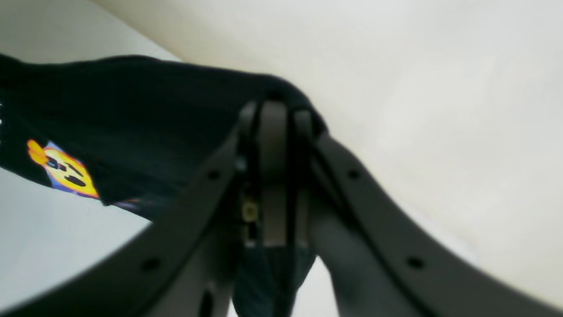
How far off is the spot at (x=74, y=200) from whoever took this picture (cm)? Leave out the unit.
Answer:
51
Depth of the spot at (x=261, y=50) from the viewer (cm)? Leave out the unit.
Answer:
60
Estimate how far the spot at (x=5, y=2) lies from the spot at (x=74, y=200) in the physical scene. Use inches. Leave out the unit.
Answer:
16
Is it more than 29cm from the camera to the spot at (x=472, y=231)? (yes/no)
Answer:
Yes.
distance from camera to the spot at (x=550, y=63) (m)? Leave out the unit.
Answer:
0.42
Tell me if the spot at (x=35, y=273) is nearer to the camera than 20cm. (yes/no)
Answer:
No.
